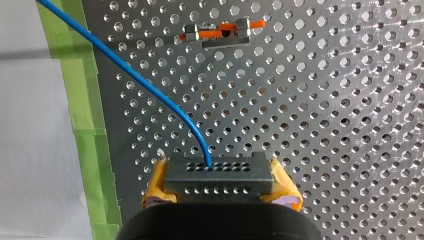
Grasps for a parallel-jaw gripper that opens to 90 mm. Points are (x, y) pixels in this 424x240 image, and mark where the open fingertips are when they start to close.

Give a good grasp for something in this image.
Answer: [[215, 11], [218, 51]]

